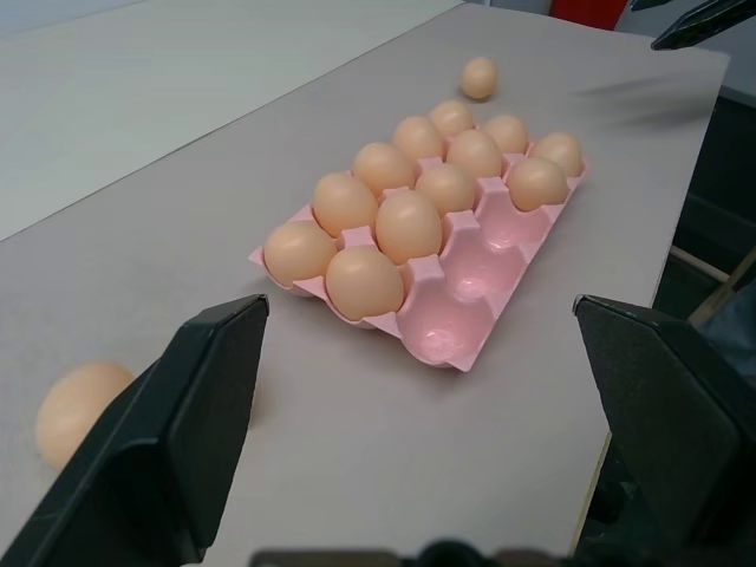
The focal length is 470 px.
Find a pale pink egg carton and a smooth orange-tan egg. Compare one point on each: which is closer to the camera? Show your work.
Pale pink egg carton: at (461, 288), depth ≈ 27.4 cm
Smooth orange-tan egg: at (363, 282), depth ≈ 22.9 cm
Comparison: 22.9 < 27.4
Answer: smooth orange-tan egg
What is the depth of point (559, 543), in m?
0.184
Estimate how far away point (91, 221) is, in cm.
31.6
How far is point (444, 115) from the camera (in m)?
0.362
